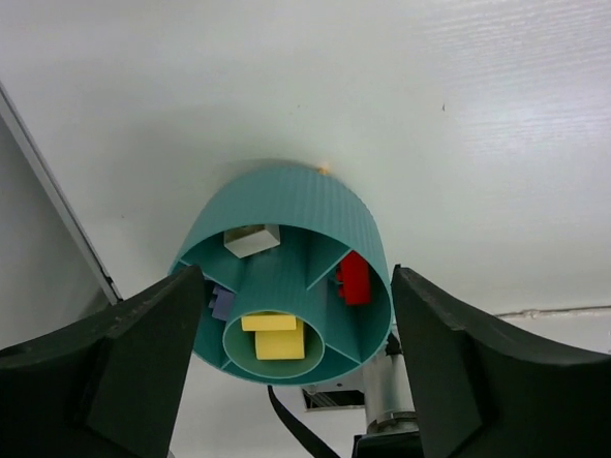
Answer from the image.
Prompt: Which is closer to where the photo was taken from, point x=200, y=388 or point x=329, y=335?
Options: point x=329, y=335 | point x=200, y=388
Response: point x=329, y=335

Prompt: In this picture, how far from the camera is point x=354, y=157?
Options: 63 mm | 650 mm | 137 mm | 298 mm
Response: 298 mm

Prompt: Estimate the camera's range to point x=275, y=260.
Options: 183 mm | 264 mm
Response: 264 mm

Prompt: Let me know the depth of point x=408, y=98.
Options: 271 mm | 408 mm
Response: 271 mm

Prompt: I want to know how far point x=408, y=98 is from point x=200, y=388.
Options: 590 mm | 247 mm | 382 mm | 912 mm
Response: 382 mm

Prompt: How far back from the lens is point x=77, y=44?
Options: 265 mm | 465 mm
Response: 265 mm

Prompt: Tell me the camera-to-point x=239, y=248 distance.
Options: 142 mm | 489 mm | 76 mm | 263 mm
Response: 263 mm

